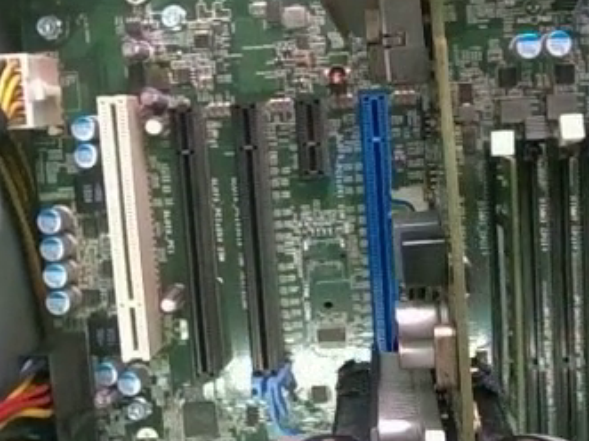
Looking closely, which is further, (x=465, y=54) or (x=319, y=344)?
(x=319, y=344)

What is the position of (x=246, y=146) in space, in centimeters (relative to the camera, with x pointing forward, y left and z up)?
(22.5, 1.5, 2.4)

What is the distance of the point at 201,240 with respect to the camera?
0.24 meters

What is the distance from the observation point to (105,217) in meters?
0.24

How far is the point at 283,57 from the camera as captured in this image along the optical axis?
0.747ft

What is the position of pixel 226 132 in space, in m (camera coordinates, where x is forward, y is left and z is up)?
(0.234, 0.022, 0.029)

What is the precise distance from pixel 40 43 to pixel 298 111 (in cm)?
9.0

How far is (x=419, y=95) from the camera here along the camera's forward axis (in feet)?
0.73

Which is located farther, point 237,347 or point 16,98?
point 237,347

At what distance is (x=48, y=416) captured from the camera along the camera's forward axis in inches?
9.20

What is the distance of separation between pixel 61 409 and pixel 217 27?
0.431ft

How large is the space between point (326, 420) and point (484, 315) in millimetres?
65

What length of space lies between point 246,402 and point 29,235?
0.09 meters

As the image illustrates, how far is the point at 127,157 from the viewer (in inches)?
8.94

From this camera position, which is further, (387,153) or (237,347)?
(237,347)

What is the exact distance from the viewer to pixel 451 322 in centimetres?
12.4

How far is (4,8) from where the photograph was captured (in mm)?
237

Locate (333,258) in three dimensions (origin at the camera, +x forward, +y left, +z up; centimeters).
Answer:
(23.6, -1.4, -1.2)

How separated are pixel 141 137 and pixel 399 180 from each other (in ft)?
0.28

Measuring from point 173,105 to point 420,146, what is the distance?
0.08m

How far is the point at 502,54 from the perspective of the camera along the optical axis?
0.22m
